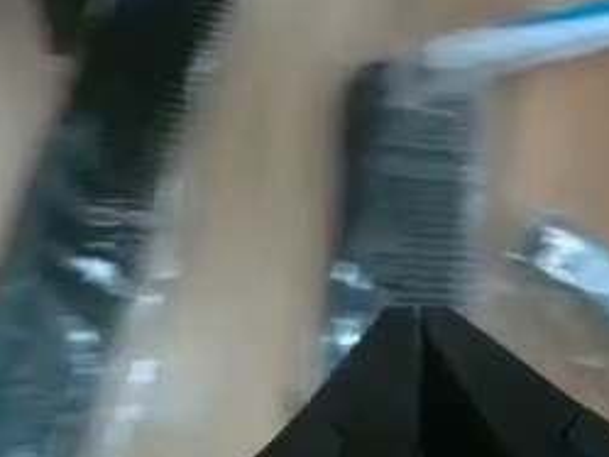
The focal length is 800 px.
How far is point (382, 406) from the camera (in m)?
0.074
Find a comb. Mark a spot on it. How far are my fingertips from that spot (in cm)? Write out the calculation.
Where the fingertips would meet: pixel (428, 344), depth ~ 11.0 cm
Comb: pixel (69, 274), depth ~ 16.4 cm
Ahead = object depth - fingertip depth = 16.4 - 11.0 = 5.4 cm
Right of the fingertips ~ -6.9 cm
Down from the fingertips ~ -0.5 cm
Total distance = sqrt(ahead**2 + right**2 + down**2) = sqrt(5.4**2 + (-6.9)**2 + (-0.5)**2) = 8.8 cm
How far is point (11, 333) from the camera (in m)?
0.160
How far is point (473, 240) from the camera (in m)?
0.169
